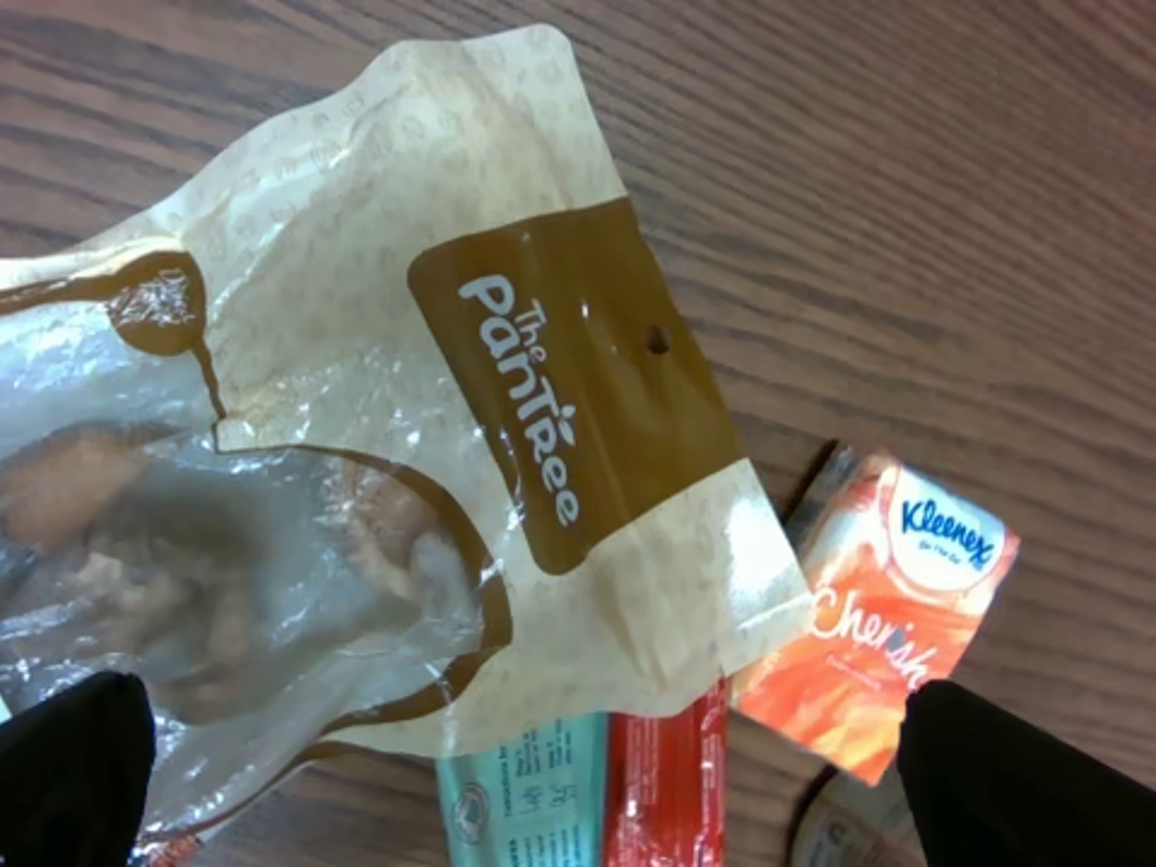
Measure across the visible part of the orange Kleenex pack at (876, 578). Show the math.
Real size ≈ 7.3 cm
Edge pixels: (786, 737), (932, 482)
Size in the image = √((932 − 786)² + (737 − 482)²) = 294 px
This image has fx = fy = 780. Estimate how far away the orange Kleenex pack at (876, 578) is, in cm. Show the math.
Depth = focal length × real size ÷ size in the image = 780 × 7.3 ÷ 294 = 19.4 cm
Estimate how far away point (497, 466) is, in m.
0.155
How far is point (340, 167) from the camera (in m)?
0.158
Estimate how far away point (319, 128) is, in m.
0.163
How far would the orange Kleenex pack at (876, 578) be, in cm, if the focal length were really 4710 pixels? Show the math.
Depth = focal length × real size ÷ size in the image = 4710 × 7.3 ÷ 294 = 116.9 cm
